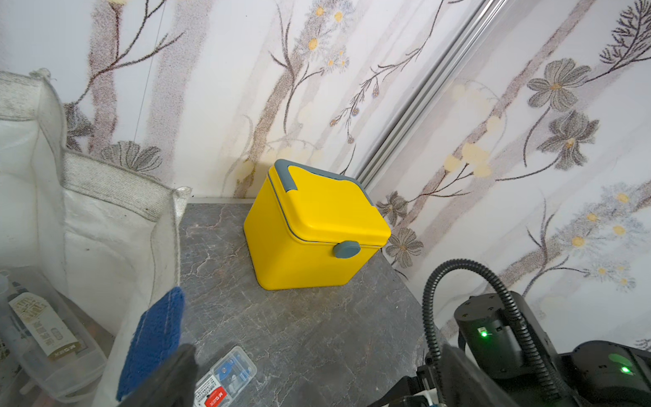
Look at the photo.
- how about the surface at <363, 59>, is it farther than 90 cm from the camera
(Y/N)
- N
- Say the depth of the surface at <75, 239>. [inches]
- 7.8 in
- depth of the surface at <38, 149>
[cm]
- 19.1 cm
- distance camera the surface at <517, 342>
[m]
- 0.261 m
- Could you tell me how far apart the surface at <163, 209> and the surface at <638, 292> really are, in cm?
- 73.6 cm
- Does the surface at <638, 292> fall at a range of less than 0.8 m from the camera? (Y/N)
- Y
